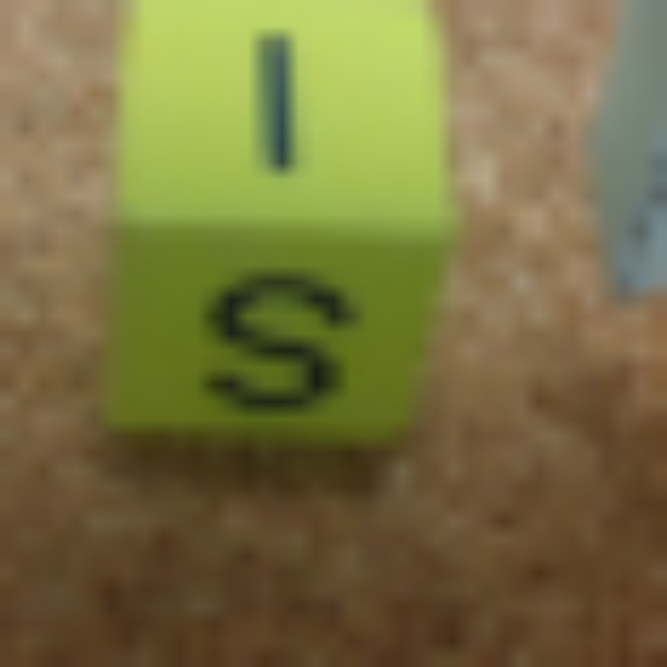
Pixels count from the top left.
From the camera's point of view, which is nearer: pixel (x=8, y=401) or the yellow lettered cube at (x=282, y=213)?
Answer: The yellow lettered cube at (x=282, y=213) is the nearer one.
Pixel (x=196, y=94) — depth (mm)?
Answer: About 178 mm.
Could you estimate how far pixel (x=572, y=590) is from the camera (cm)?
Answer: I'd say 19.4 cm.
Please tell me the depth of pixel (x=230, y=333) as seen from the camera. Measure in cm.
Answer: That's 18.3 cm.
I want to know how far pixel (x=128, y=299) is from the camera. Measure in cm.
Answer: Estimated at 17.9 cm.
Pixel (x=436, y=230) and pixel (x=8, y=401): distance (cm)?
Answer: roughly 5.6 cm
